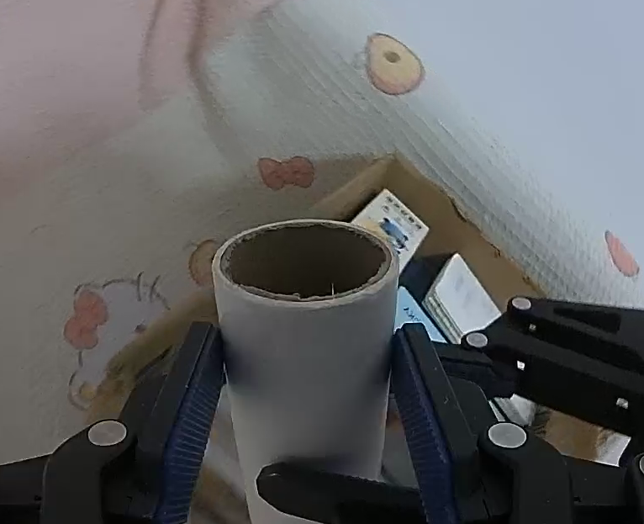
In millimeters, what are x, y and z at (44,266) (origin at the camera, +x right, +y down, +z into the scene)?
(-223, 8, 372)

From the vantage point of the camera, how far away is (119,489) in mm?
75

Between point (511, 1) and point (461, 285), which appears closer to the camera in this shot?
point (461, 285)

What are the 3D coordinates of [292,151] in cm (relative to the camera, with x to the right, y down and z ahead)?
(-2.6, -10.0, 46.0)

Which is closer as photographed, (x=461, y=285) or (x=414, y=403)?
(x=414, y=403)

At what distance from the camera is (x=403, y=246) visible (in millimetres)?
357

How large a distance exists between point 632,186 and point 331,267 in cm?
43.8

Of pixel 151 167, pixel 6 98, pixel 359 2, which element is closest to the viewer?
pixel 6 98

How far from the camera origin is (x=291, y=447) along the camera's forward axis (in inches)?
4.74

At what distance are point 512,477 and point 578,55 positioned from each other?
1.619 ft

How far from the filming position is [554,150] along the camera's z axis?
0.423 metres

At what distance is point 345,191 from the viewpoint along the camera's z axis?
0.337 meters

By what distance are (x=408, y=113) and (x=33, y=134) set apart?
32.7 cm

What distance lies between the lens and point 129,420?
89mm

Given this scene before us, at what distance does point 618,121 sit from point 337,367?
1.576 feet

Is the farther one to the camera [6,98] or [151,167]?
[151,167]

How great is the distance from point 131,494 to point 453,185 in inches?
14.34

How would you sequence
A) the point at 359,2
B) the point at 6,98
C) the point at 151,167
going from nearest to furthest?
1. the point at 6,98
2. the point at 359,2
3. the point at 151,167

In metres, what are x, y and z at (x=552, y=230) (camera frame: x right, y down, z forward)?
(0.189, -0.022, 0.393)

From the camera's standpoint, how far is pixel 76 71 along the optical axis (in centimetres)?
40.9

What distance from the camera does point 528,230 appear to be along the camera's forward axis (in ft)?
1.289

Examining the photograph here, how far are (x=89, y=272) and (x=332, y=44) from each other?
0.276 metres

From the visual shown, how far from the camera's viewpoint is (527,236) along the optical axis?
0.393 metres
